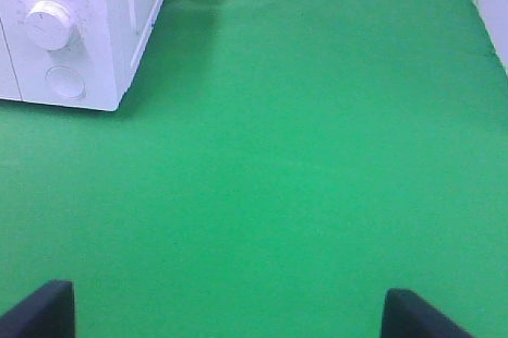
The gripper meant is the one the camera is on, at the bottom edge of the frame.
- Relative to where the hand is now, is the round button seen at (63, 80) left or right?
- Left.
- what depth is the round button seen at (63, 80) at
(in cm)
- 51 cm.
